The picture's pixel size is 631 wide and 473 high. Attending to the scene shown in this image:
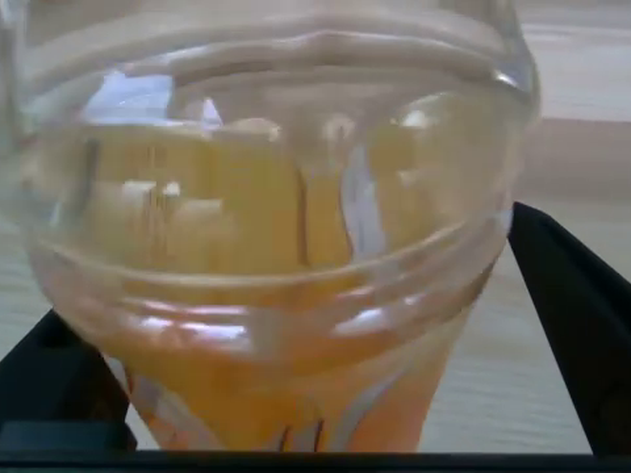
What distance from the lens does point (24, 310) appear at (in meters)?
0.242

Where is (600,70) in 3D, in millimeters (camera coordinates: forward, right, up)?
(354, 235, 138)

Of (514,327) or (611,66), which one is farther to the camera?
(611,66)

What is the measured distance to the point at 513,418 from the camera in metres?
0.189

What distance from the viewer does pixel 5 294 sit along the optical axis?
0.252 m

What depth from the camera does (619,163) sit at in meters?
0.334

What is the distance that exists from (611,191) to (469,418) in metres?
0.220

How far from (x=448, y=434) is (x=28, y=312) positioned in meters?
0.232

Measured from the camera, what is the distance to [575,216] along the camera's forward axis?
0.290m

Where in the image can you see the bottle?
(274,263)

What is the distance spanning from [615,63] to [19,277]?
46.7cm

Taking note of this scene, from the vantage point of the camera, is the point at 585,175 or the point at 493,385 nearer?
the point at 493,385

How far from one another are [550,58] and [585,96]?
0.161ft

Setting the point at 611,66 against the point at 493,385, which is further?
the point at 611,66

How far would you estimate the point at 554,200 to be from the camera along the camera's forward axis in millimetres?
302

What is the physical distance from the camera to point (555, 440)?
0.181 m

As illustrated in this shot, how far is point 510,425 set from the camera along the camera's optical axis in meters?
0.186

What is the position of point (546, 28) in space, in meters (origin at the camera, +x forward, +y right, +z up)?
(0.340, 0.183, 0.166)
